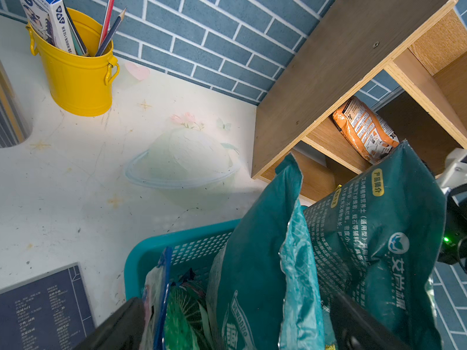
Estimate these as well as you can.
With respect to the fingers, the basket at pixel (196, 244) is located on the left.
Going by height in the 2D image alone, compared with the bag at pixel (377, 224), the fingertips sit lower.
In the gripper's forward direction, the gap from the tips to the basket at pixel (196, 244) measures 15.6 cm.
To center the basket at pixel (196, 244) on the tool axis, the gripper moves 6.0 cm to the left and 11.1 cm down.
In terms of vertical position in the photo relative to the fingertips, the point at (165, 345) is further down.
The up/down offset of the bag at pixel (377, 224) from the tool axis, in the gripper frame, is 2.1 cm down.
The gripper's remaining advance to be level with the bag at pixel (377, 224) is 8.2 cm.
